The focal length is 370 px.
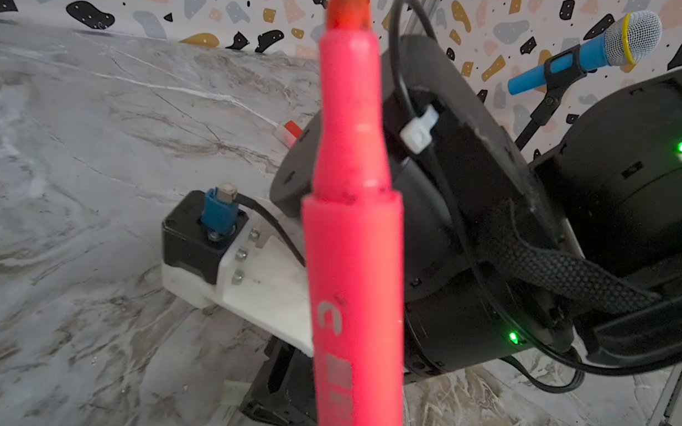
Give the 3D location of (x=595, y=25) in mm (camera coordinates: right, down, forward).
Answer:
(402, -273, 597)

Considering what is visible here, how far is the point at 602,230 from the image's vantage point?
124 mm

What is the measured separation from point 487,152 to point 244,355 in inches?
9.52

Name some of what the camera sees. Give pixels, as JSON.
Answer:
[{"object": "neon pink pen", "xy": [358, 296]}]

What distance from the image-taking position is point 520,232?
120 millimetres

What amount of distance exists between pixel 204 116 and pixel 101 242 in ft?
0.68

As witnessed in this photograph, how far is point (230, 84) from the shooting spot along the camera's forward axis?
0.55 metres

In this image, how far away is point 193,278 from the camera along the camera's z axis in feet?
0.61

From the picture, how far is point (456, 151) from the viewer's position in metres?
0.11

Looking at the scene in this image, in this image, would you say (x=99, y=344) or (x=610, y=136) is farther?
(x=99, y=344)

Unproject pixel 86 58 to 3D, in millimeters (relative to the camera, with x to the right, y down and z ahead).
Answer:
(-279, -156, 466)

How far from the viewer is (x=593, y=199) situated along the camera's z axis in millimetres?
132

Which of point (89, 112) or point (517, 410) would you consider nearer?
point (517, 410)

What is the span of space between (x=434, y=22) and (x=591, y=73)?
33.5 cm

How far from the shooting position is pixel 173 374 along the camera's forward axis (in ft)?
0.85

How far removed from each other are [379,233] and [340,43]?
24 millimetres

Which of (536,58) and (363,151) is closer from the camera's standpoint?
(363,151)

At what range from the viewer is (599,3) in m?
0.59
